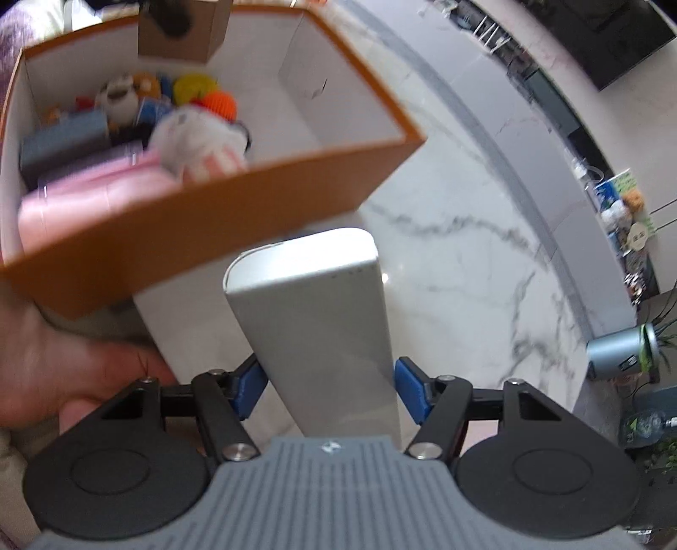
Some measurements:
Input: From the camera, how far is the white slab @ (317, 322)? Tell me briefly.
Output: The estimated depth of the white slab @ (317, 322) from the camera is 9.8 centimeters.
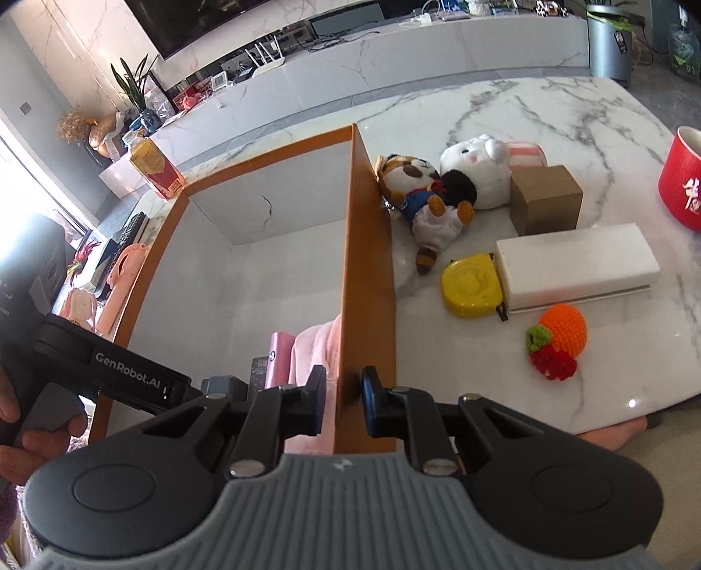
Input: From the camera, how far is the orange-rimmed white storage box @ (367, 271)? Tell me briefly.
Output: The estimated depth of the orange-rimmed white storage box @ (367, 271) from the camera is 19.3 centimeters.
